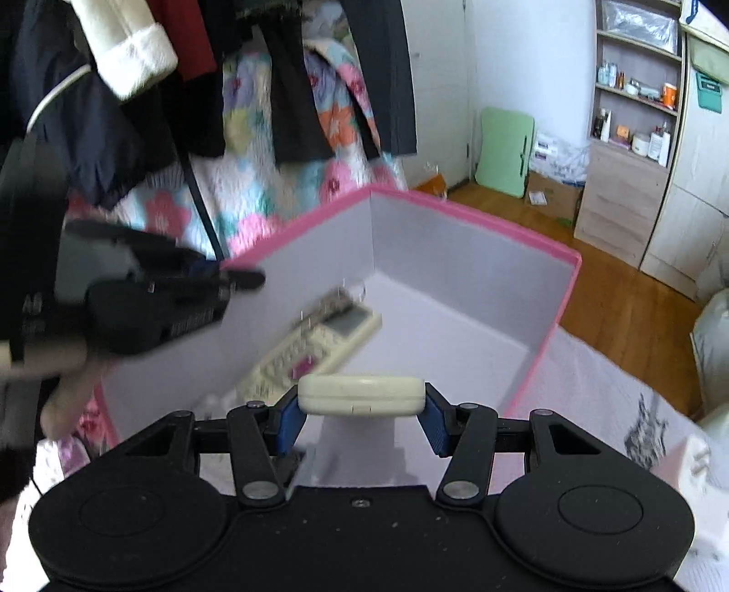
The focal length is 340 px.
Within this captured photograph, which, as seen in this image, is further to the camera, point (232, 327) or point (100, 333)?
point (232, 327)

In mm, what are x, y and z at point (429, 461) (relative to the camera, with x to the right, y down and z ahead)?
(50, 105, 227)

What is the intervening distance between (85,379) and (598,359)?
39.5 cm

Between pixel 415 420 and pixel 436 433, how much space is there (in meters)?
0.158

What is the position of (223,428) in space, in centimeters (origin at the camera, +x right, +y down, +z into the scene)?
(-3.9, 3.2, 8.8)

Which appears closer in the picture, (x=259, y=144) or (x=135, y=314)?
(x=135, y=314)

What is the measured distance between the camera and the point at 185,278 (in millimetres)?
172

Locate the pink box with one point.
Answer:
[565,291]

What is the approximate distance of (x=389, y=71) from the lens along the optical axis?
2.323 feet

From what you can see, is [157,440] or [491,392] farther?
[491,392]

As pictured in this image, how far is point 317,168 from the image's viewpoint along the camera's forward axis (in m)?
0.960

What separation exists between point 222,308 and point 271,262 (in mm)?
87

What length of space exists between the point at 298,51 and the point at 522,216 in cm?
167.4

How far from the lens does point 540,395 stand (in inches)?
9.89

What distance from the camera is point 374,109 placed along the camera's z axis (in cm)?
85.3

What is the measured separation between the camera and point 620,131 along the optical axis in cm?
120.2

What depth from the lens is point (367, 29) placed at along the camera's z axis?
0.653 metres

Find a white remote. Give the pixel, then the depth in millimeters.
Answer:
(362, 395), 121 millimeters

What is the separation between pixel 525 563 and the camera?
0.123 ft
